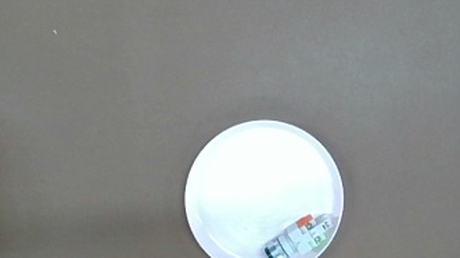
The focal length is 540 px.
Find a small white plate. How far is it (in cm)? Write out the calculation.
Pixel: (262, 176)
Edge pixels: (184, 199), (342, 199)
Size in pixels = 342 - 184 = 158 px
True size ≈ 18.5 cm
Depth = focal length * true size / size in pixels = 540 * 18.5 / 158 = 63.2 cm
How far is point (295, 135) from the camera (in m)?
0.62
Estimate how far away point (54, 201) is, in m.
0.64
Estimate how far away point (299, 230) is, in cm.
62.7
